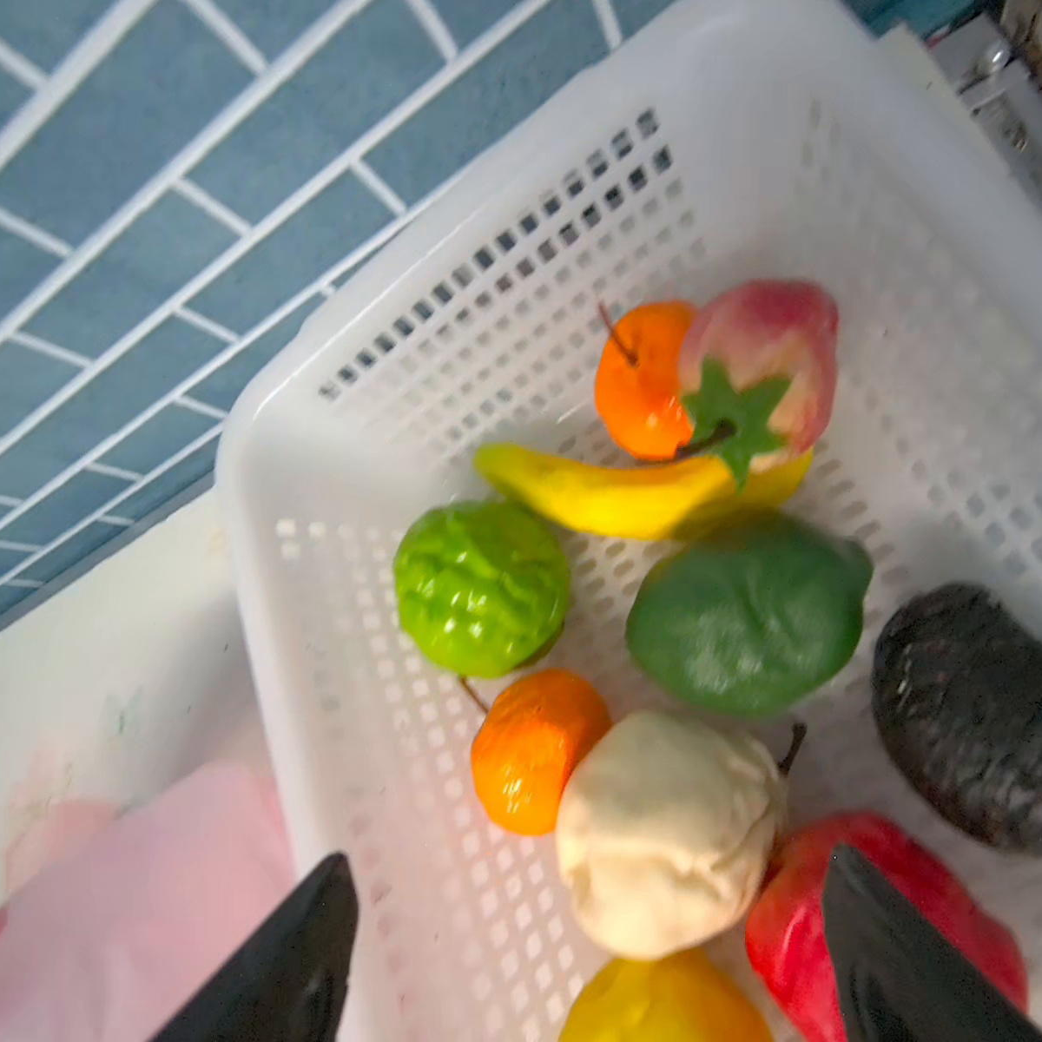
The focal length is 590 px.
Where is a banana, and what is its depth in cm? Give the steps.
Position in the image: (616, 491)
Edges: (496, 489), (788, 498)
Size in pixels = sqrt((788 - 496)^2 + (498 - 489)^2) = 292 px
Real size ≈ 12.7 cm
Depth = focal length * real size / size in pixels = 590 * 12.7 / 292 = 25.7 cm
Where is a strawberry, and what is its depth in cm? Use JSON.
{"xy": [770, 352], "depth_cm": 17.9}
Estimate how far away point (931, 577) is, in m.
0.224
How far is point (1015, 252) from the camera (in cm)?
14.2
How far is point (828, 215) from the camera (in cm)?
20.1
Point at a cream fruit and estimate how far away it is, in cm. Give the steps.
Position in the image: (670, 830)
Edges: (560, 804), (764, 872)
Size in pixels = sqrt((764 - 560)^2 + (872 - 804)^2) = 215 px
Real size ≈ 6.9 cm
Depth = focal length * real size / size in pixels = 590 * 6.9 / 215 = 18.9 cm
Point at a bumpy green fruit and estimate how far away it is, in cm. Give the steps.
Position in the image: (481, 587)
Edges: (396, 598), (570, 581)
Size in pixels = sqrt((570 - 396)^2 + (598 - 581)^2) = 175 px
Real size ≈ 7.0 cm
Depth = focal length * real size / size in pixels = 590 * 7.0 / 175 = 23.6 cm
